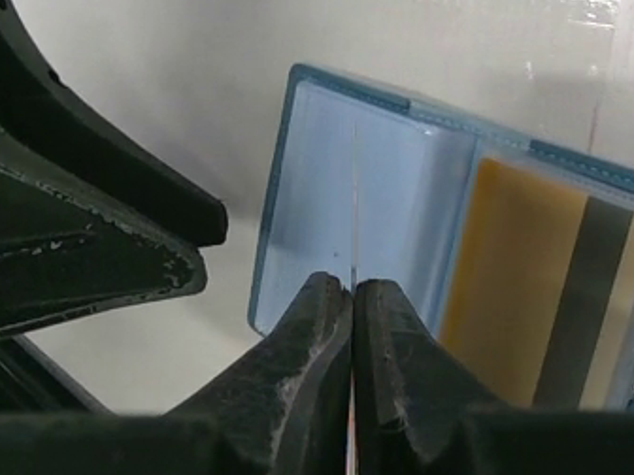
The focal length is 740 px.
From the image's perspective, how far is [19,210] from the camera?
0.730 feet

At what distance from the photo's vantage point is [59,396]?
417mm

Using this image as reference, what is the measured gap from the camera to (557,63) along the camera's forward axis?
19.2 centimetres

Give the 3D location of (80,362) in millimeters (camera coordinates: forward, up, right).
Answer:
(406, -66, -125)

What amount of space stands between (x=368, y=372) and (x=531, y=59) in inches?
5.24

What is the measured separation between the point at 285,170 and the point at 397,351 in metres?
0.169

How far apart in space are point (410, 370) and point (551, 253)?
11.2 cm

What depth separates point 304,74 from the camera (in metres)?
0.261

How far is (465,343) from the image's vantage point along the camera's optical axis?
0.215 meters

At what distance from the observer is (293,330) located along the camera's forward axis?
107 millimetres

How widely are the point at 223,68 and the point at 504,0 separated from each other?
0.128 m

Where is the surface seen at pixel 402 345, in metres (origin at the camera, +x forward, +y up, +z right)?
(0.100, -0.015, 0.012)

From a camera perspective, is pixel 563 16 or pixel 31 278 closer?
pixel 563 16

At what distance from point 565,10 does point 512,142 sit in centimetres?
3.8

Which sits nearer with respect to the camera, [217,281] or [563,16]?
[563,16]

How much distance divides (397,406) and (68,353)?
1.204 ft

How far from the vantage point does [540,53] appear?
19.5 cm

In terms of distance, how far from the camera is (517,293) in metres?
0.200

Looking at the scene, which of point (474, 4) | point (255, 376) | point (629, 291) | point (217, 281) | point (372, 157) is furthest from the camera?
point (217, 281)

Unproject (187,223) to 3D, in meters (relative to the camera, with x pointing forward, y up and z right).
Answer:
(0.262, 0.005, -0.045)

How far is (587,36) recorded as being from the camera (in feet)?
0.607

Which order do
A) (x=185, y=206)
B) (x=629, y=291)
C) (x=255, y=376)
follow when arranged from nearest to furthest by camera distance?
(x=255, y=376) → (x=629, y=291) → (x=185, y=206)

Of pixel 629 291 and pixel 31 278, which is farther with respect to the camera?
pixel 31 278
